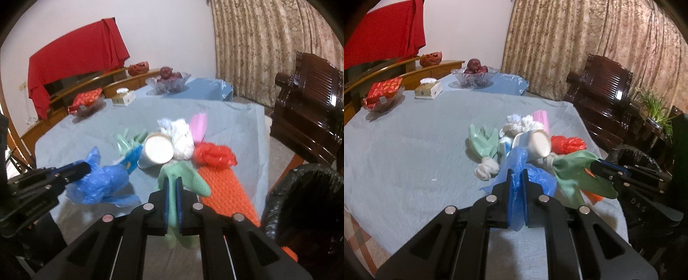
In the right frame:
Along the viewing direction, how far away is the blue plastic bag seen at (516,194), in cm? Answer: About 10.8 centimetres.
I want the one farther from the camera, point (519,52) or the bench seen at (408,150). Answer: Point (519,52).
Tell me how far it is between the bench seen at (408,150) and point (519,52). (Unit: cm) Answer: About 249.6 centimetres.
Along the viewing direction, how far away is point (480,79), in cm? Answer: About 60.1 centimetres.
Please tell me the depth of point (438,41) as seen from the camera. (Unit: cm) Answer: About 108.9 centimetres.
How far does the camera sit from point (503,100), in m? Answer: About 0.493 metres.
